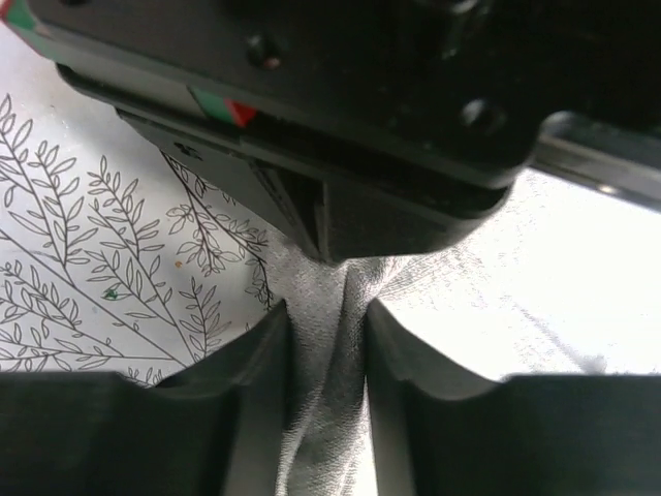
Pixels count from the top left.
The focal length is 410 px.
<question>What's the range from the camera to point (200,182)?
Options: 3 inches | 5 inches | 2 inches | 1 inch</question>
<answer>5 inches</answer>
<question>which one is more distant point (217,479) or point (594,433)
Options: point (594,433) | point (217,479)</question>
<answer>point (217,479)</answer>
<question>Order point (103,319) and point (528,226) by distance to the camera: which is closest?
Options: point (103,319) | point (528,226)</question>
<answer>point (103,319)</answer>
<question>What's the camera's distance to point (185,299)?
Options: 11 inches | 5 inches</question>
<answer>5 inches</answer>
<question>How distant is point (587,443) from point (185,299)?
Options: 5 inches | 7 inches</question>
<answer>5 inches</answer>
